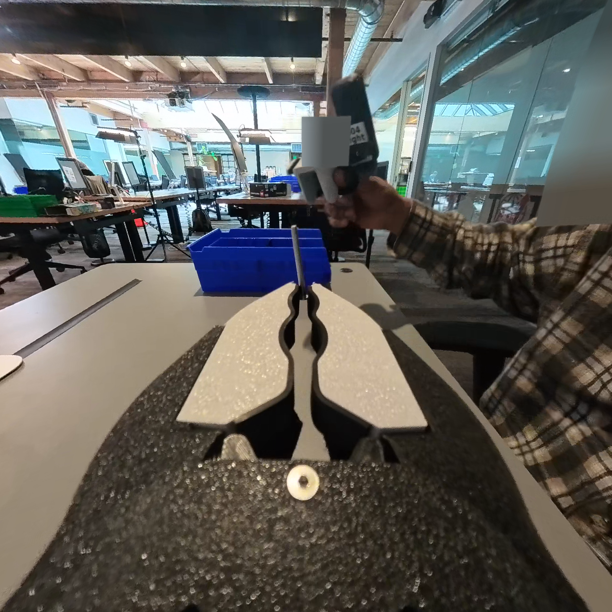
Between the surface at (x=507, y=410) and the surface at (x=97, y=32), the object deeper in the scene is the surface at (x=97, y=32).
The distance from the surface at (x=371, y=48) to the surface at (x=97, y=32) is 4.41 meters.
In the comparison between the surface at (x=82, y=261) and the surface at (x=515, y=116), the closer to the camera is the surface at (x=515, y=116).
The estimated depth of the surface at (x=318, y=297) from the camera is 0.11 meters.
